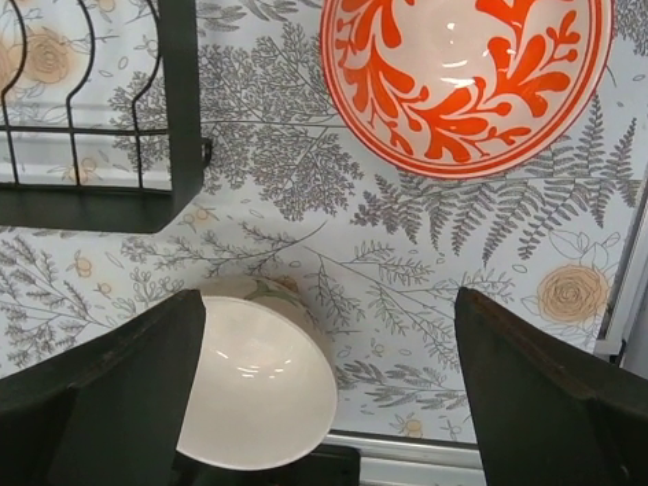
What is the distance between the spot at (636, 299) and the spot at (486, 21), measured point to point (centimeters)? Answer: It's about 20.8 centimeters.
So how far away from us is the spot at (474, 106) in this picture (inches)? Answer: Looks like 10.1 inches.
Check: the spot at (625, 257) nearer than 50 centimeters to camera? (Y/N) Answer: Y.
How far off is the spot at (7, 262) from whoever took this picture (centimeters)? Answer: Around 35.2 centimeters.
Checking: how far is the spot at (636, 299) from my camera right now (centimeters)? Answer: About 33.9 centimeters from the camera.
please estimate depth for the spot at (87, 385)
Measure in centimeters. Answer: Close to 8.3 centimeters.
